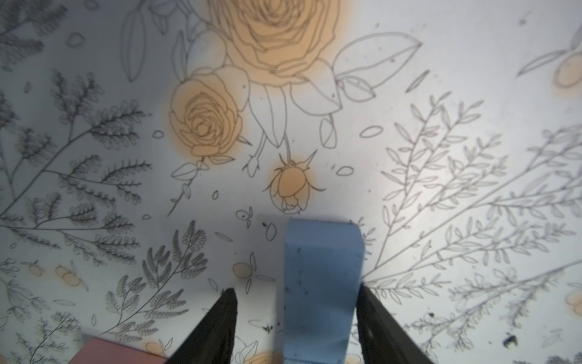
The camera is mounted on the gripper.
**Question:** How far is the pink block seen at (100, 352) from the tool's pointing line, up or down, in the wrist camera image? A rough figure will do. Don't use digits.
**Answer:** down: five centimetres

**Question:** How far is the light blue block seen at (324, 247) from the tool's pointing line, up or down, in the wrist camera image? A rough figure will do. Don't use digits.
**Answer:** up: four centimetres

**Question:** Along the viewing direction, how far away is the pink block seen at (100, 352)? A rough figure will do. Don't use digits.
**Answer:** twelve centimetres

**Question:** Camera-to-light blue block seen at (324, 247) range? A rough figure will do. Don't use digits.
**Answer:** seven centimetres

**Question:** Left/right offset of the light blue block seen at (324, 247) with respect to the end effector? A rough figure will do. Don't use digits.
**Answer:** right: one centimetre

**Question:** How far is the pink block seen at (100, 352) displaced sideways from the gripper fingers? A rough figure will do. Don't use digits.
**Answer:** left: twelve centimetres

